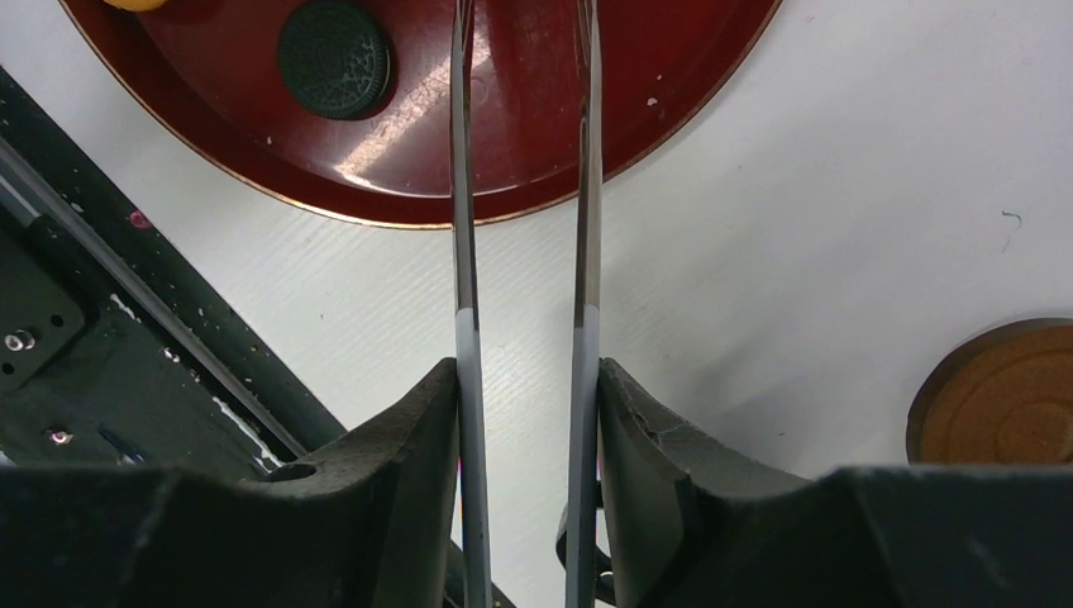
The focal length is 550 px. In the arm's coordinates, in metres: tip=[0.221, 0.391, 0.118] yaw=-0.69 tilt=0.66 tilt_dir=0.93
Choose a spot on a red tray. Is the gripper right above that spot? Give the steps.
Red tray: at (359, 170)
Where the gripper would land: (539, 290)
Offset right in the image ≈ -0.079 m
Offset up in the image ≈ 0.055 m
Image right, in the arm's axes = (cos(yaw), sin(yaw)) = (cos(-0.69), sin(-0.69)) = (0.771, -0.637)
Image up, in the arm's axes = (-sin(yaw), cos(yaw)) = (0.637, 0.771)
Move = offset right × image right + offset up × image up = -0.079 × (0.771, -0.637) + 0.055 × (0.637, 0.771) = (-0.026, 0.093) m
New position = tip + move = (0.221, 0.391) + (-0.026, 0.093) = (0.195, 0.484) m
Length of the move = √((-0.026)² + 0.093²) = 0.097 m
Lined up (within 0.02 m)? 0.097 ≥ 0.02, so no
